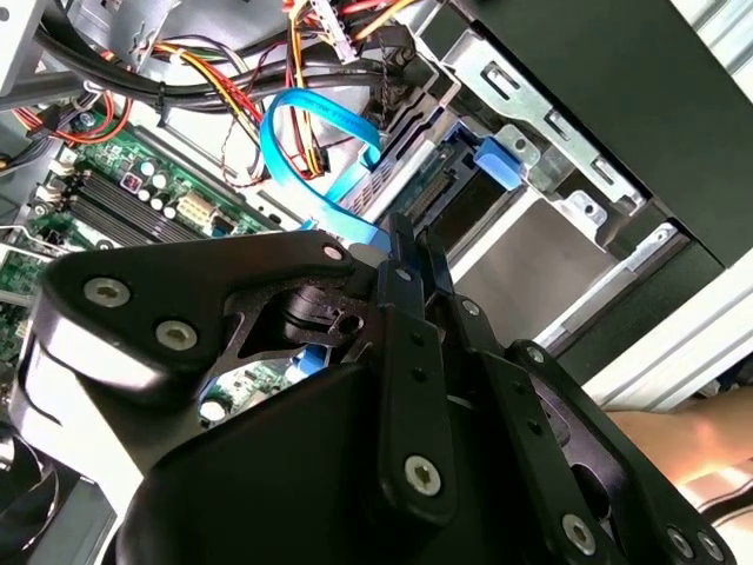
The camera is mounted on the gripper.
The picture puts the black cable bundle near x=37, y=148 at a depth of 27 centimeters.
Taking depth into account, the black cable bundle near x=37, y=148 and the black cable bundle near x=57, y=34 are 12 centimeters apart.
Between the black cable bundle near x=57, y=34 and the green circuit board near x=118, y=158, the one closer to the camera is the black cable bundle.
